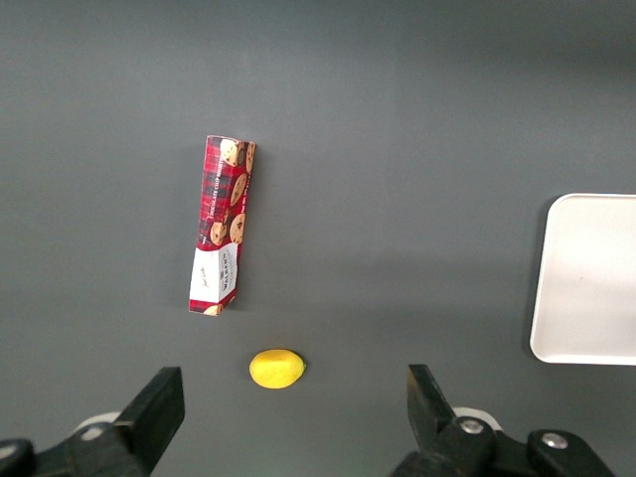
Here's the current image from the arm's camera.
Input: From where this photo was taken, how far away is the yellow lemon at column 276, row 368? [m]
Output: About 0.560 metres.
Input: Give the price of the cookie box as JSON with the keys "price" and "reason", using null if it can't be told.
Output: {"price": null, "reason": "The photo doesn't show what the cookie box costs."}
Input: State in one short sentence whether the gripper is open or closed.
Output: The gripper is open.
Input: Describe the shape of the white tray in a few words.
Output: Rectangular with rounded corners
